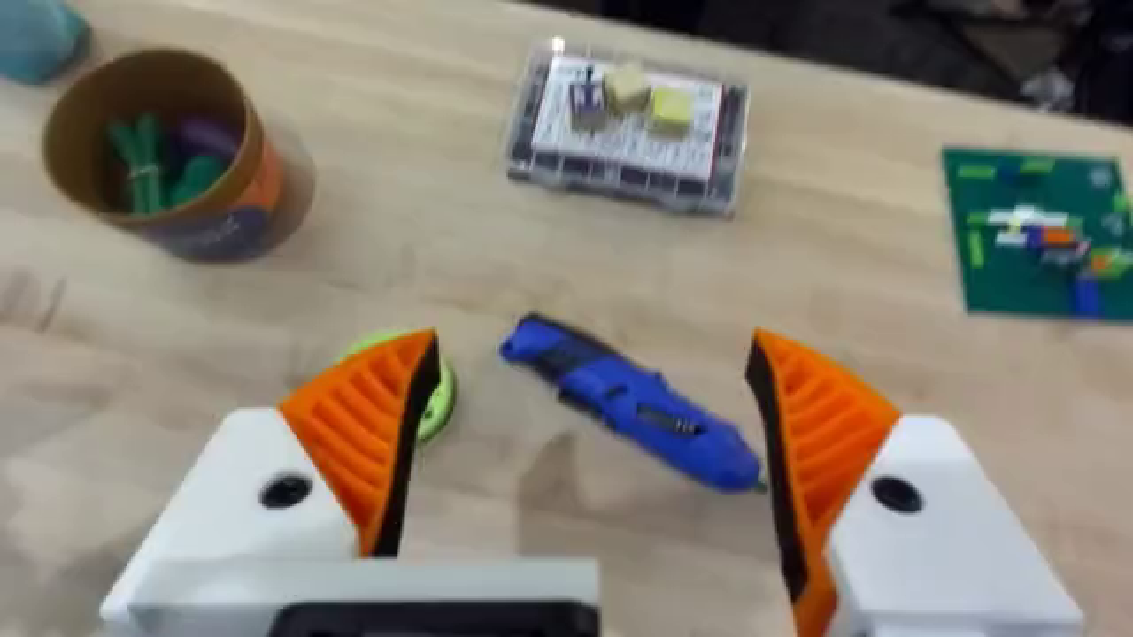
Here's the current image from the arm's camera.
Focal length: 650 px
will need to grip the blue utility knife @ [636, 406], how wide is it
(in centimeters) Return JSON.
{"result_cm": 5.2}
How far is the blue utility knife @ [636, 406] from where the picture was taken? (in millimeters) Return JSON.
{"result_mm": 450}
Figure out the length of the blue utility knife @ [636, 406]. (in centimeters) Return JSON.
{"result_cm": 20.0}
